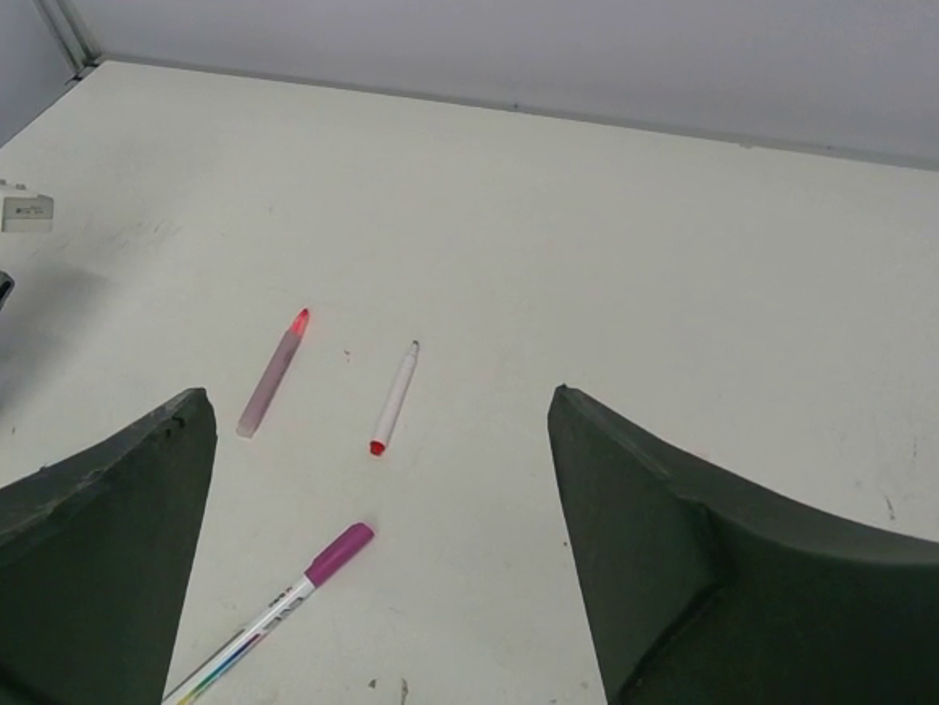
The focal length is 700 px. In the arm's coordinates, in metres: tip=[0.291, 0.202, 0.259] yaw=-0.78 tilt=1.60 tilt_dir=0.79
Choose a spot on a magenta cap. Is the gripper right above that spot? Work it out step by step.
Magenta cap: pixel (356, 535)
Going straight down, the gripper lands at: (473, 695)
Offset right in the picture: about -0.058 m
Offset up in the picture: about 0.081 m
Picture right, in the arm's axes = (cos(yaw), sin(yaw)) = (cos(-0.78), sin(-0.78)) = (0.711, -0.703)
Picture up, in the arm's axes = (-sin(yaw), cos(yaw)) = (0.703, 0.711)
Move = offset right * picture right + offset up * picture up = -0.058 * (0.711, -0.703) + 0.081 * (0.703, 0.711) = (0.016, 0.098) m
Target = tip + move = (0.291, 0.202) + (0.016, 0.098) = (0.307, 0.300) m
Length of the move = sqrt(0.016^2 + 0.098^2) = 0.099 m
Lined up (within 0.02 m)? 0.099 >= 0.02, so no
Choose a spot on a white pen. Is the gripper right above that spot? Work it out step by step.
White pen: pixel (410, 359)
Going straight down, the gripper lands at: (473, 695)
Offset right in the picture: about -0.026 m
Offset up in the picture: about 0.202 m
Picture right, in the arm's axes = (cos(yaw), sin(yaw)) = (cos(-0.78), sin(-0.78)) = (0.711, -0.703)
Picture up, in the arm's axes = (-sin(yaw), cos(yaw)) = (0.703, 0.711)
Move = offset right * picture right + offset up * picture up = -0.026 * (0.711, -0.703) + 0.202 * (0.703, 0.711) = (0.124, 0.162) m
Target = tip + move = (0.291, 0.202) + (0.124, 0.162) = (0.415, 0.364) m
Length of the move = sqrt(0.124^2 + 0.162^2) = 0.204 m
Lined up (within 0.02 m)? 0.204 >= 0.02, so no
